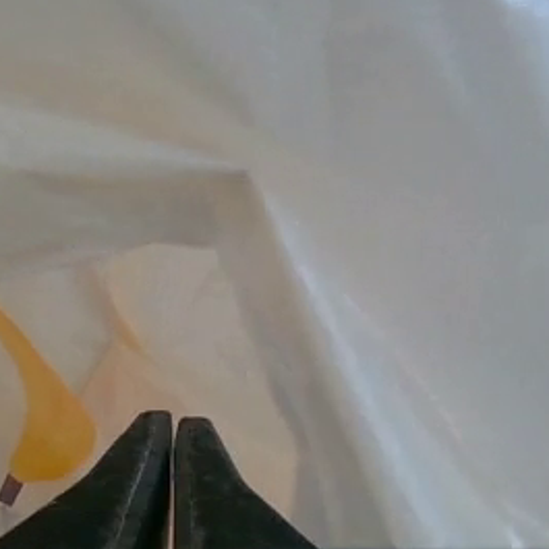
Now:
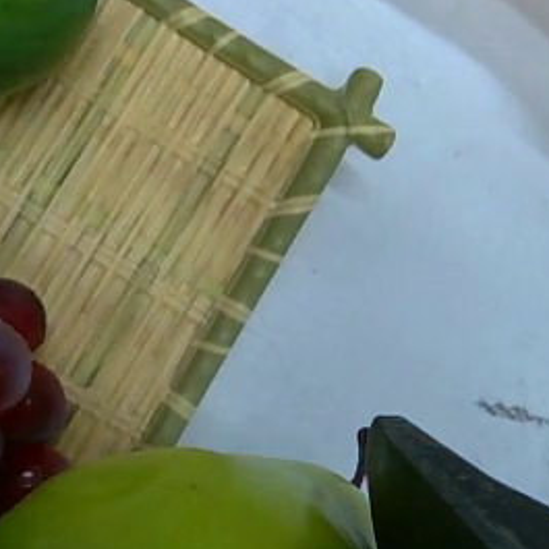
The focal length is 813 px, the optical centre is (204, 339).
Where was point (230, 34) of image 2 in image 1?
out of view
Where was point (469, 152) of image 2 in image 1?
out of view
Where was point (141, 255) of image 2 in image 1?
out of view
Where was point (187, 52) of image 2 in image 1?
out of view
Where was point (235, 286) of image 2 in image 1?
out of view
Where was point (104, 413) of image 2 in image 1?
out of view
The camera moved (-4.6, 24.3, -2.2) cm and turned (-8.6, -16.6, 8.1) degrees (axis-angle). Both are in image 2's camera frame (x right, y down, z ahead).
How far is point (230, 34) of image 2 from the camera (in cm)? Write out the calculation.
In image 1: out of view, so can't triangulate
Depth ≈ 21.2 cm
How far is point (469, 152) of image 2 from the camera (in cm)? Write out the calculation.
In image 1: out of view, so can't triangulate
Depth ≈ 24.8 cm
